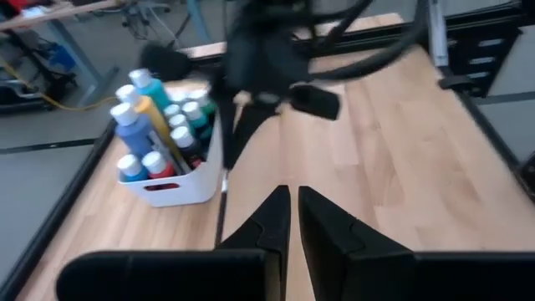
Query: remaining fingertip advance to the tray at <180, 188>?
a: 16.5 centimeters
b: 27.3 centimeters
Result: b
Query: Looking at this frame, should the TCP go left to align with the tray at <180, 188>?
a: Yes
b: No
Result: a
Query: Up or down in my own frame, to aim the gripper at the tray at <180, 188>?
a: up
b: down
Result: b
